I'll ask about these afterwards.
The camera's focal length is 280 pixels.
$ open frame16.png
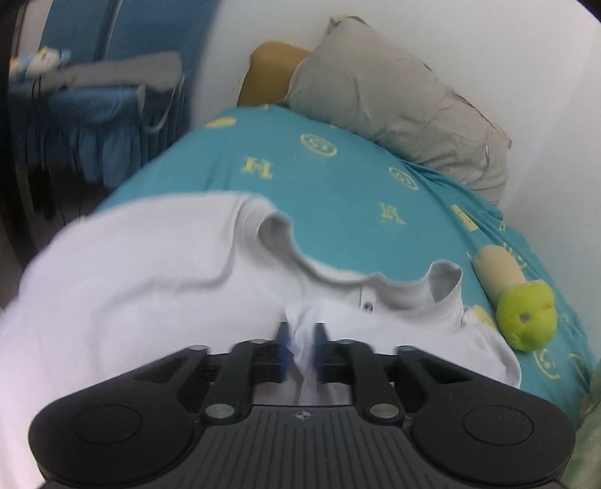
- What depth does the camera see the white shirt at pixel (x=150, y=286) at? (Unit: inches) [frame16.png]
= 5.8
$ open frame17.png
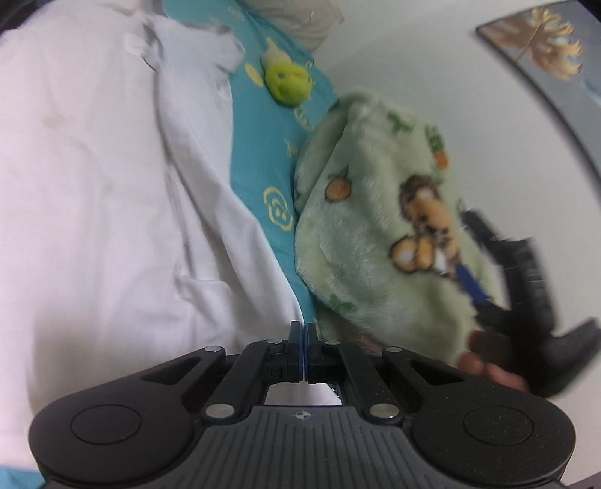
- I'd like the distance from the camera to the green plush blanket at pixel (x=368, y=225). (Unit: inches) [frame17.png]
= 15.0
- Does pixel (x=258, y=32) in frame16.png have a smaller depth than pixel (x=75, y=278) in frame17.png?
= No.
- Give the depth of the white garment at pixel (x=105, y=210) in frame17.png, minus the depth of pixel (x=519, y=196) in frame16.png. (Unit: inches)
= -27.5
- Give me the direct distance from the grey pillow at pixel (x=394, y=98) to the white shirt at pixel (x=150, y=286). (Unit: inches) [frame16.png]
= 25.4
